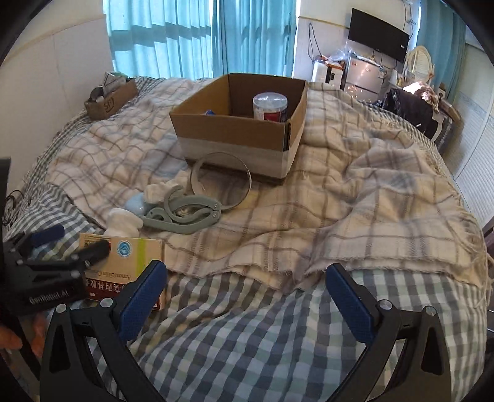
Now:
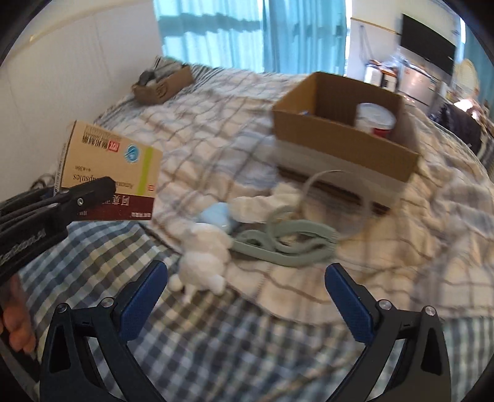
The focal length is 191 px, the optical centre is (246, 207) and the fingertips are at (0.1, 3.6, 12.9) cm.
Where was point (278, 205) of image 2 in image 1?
[172, 186]
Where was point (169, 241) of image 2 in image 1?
[103, 224]
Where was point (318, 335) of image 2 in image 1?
[201, 285]
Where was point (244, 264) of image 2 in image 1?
[152, 235]
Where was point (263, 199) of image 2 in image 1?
[163, 183]
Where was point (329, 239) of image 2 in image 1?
[212, 208]
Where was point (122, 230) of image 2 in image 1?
[71, 219]
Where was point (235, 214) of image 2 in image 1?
[145, 198]
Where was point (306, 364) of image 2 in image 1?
[191, 308]
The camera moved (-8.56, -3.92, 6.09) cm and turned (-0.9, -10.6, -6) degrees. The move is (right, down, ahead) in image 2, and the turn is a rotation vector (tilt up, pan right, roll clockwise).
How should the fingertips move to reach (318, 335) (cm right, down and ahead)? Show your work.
Match in image 1: (201, 285)
Lens distortion: too large to triangulate
Depth ≈ 13.8 cm
Right of the camera ≈ 6.6 cm
Down from the camera ≈ 11.8 cm
Offset = (right, down, depth) - fingertips = (6.6, 11.8, 13.8) - (0.1, 3.6, 12.9) = (6.5, 8.2, 0.9) cm
Is that point where the fingertips would close? no
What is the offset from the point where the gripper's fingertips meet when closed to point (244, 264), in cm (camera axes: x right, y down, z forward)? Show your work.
Match in image 1: (152, 235)
Lens distortion: too large to triangulate
Depth ≈ 20.2 cm
Right of the camera ≈ -0.3 cm
Down from the camera ≈ 6.2 cm
Offset = (right, down, depth) - fingertips = (-0.3, 6.2, 20.2) - (0.1, 3.6, 12.9) = (-0.4, 2.6, 7.3) cm
Is that point where the fingertips would close? no
